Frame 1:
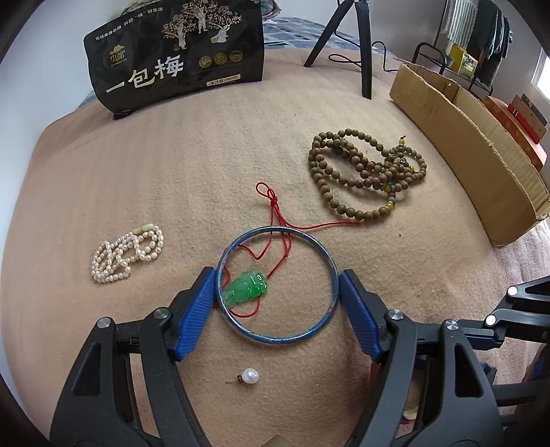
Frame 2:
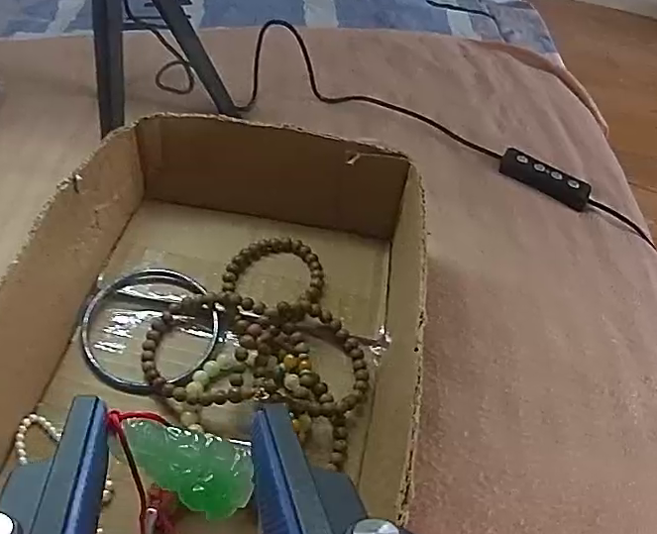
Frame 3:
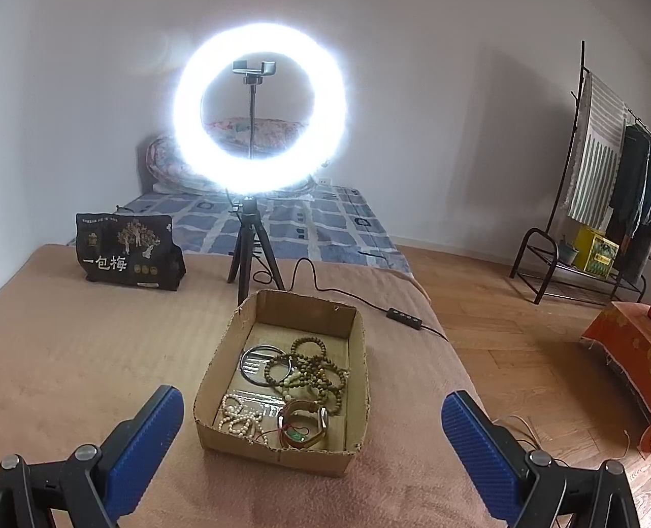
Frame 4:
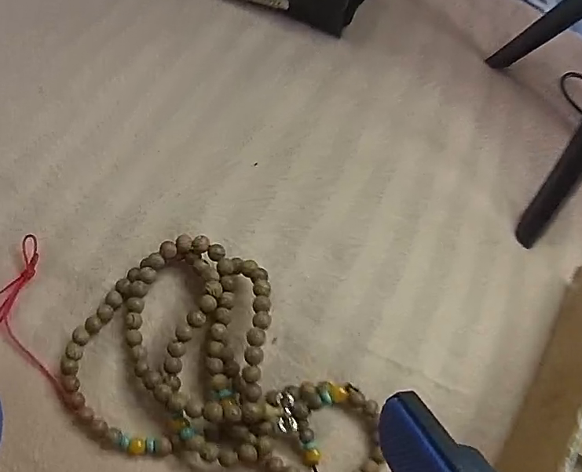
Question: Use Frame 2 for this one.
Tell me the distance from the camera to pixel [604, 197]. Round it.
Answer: About 42 cm.

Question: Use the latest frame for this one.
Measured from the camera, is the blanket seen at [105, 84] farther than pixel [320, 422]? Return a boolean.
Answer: True

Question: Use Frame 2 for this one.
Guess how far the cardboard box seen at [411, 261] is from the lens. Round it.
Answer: The depth is 29 cm.

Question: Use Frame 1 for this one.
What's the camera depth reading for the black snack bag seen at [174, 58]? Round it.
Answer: 19 cm.

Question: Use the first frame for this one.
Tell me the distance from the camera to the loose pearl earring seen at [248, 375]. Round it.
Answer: About 9 cm from the camera.

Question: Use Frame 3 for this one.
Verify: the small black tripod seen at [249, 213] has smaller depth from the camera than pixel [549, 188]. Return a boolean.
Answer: True

